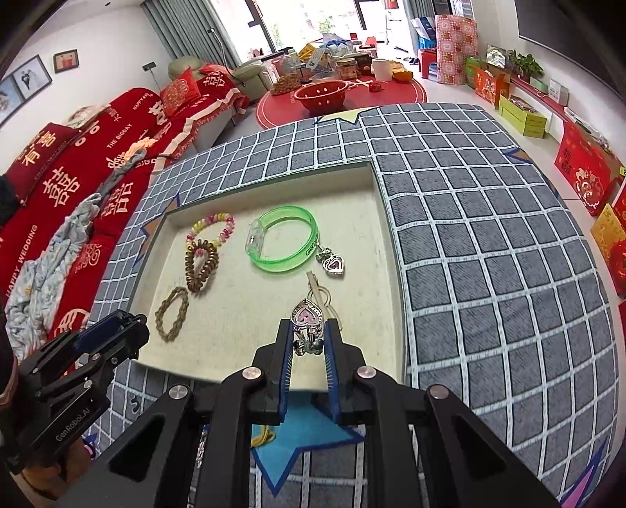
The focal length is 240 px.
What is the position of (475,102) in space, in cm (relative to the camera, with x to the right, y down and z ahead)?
(139.5, -136.0, 124.8)

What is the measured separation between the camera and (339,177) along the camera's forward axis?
246 millimetres

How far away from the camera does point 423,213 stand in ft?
0.71

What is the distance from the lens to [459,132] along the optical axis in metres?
0.27

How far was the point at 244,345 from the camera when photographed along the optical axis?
19.8 cm

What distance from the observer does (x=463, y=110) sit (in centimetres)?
29.8

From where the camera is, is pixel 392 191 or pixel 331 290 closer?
pixel 331 290

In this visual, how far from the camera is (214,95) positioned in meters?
1.51

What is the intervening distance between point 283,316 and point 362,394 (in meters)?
0.14

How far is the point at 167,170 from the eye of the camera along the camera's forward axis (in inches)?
19.15

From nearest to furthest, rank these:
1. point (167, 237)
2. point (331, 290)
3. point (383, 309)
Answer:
1. point (383, 309)
2. point (331, 290)
3. point (167, 237)

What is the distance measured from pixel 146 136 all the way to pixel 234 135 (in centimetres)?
77.0

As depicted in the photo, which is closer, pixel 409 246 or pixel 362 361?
pixel 362 361

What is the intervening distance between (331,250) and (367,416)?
0.17 m

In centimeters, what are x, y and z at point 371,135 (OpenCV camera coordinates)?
(9.7, -19.6, 31.1)

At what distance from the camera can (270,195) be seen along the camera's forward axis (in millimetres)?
270

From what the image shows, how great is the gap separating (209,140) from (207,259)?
63.74 inches

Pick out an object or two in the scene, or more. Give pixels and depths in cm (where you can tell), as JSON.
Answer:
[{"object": "pink heart pendant", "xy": [307, 317], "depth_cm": 12.9}, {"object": "shallow tray", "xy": [384, 219]}, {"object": "green bangle", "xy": [284, 242]}, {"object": "yellow cord", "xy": [262, 436]}]
